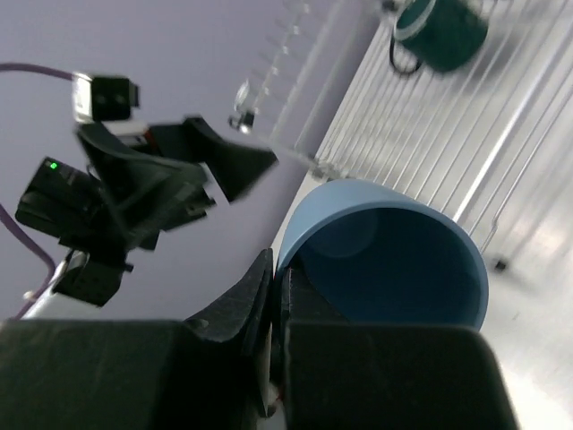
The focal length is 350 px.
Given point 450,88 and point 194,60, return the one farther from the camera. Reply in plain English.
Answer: Of point 450,88 and point 194,60, the camera is farther from point 194,60.
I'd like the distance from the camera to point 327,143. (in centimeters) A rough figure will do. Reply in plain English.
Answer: Along the camera's viewing axis, point 327,143 is 79 centimeters out.
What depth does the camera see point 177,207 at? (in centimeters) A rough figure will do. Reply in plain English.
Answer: From the lens, point 177,207 is about 26 centimeters away.
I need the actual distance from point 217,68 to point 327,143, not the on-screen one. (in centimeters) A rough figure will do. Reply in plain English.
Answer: A straight line from point 217,68 to point 327,143 would be 28 centimeters long.
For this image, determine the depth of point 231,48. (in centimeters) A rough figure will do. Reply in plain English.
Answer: The distance from the camera to point 231,48 is 71 centimeters.
